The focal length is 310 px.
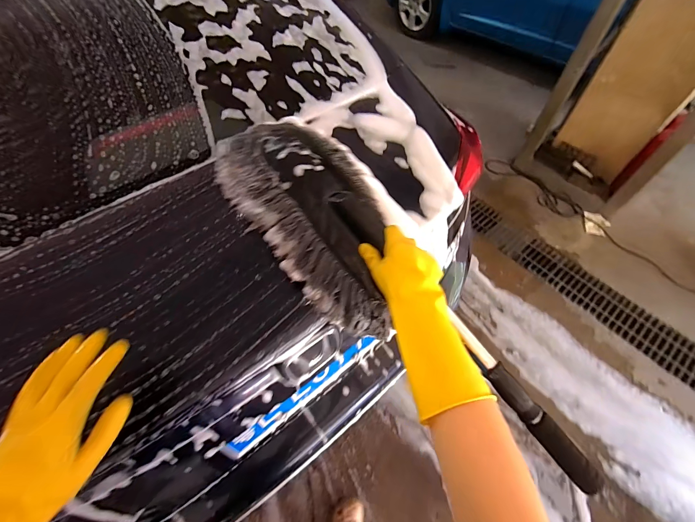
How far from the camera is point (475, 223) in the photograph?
1.902 metres

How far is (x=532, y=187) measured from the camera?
6.590 feet

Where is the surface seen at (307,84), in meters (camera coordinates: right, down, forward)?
(-0.088, -0.393, 0.689)

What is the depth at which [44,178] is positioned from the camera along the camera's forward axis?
49.4 centimetres

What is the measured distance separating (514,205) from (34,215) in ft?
7.380

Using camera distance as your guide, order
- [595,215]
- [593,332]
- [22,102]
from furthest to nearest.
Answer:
[595,215]
[593,332]
[22,102]

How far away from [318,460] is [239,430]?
0.812m

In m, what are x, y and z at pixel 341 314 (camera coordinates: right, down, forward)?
(-0.009, 0.079, 0.451)

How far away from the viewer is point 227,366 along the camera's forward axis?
1.347 ft

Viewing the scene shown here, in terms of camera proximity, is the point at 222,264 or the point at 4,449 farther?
the point at 222,264

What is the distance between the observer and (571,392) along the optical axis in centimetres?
131.5

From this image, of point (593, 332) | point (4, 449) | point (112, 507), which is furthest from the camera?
point (593, 332)

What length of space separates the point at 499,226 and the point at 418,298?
1744mm

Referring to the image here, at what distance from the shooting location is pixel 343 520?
1.025 m

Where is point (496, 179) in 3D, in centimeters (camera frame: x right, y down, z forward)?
(104.4, -57.0, 215.9)

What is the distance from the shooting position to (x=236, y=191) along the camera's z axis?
0.526 m

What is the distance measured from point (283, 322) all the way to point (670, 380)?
1827 millimetres

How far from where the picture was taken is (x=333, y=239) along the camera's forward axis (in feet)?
1.575

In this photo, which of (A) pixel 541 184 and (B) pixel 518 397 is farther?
(A) pixel 541 184

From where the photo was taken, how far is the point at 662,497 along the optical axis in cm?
112.7

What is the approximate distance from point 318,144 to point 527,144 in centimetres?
201.3

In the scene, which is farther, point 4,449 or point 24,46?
point 24,46

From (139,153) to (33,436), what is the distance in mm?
449
